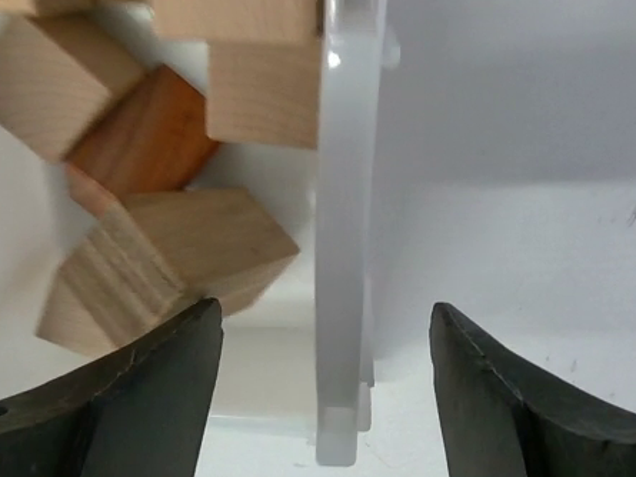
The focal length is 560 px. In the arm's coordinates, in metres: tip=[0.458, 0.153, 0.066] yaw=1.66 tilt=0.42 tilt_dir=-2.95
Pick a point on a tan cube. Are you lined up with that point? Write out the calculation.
Tan cube: at (52, 74)
Going straight down, the gripper lands at: (337, 230)
Error right in the image ≈ -0.075 m
Error up in the image ≈ 0.057 m
Image right, in the arm's axes = (cos(yaw), sin(yaw)) = (cos(1.66), sin(1.66)) = (-0.089, 0.996)
Image up, in the arm's axes = (-sin(yaw), cos(yaw)) = (-0.996, -0.089)
Move = error right × image right + error up × image up = -0.075 × (-0.089, 0.996) + 0.057 × (-0.996, -0.089) = (-0.050, -0.080) m
New position = tip + move = (0.458, 0.153) + (-0.050, -0.080) = (0.408, 0.073) m
Length of the move = √((-0.050)² + (-0.080)²) = 0.094 m
Lined up (within 0.02 m)? 0.094 ≥ 0.02, so no
